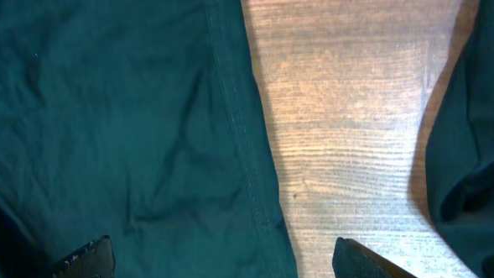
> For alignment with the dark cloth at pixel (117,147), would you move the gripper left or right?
left
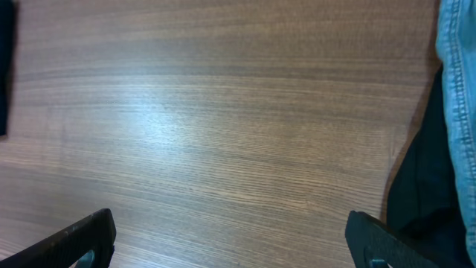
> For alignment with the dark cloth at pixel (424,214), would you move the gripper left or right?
right
